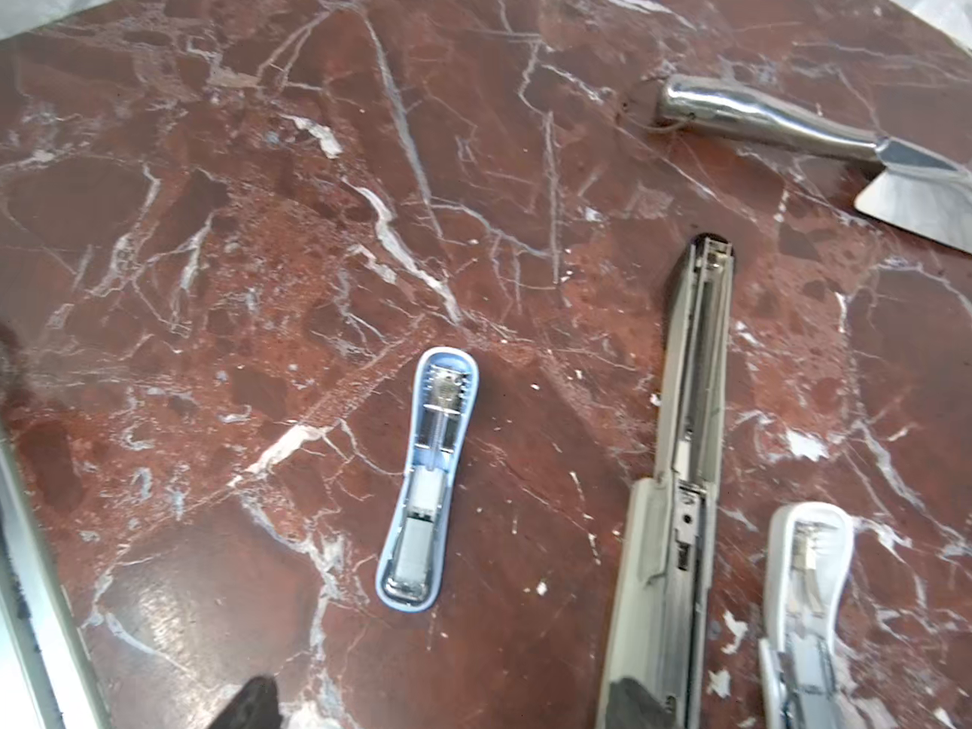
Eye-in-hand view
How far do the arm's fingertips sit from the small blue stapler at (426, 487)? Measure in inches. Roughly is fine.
6 inches
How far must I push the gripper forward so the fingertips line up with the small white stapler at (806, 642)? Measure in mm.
87 millimetres
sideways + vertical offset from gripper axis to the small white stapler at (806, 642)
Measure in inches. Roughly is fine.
right 6 inches / down 4 inches
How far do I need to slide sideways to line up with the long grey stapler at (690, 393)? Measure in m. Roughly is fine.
right 0.13 metres
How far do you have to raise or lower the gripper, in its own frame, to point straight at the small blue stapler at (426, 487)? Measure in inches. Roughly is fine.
down 2 inches
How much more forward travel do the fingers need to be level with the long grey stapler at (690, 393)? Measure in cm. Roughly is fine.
17 centimetres
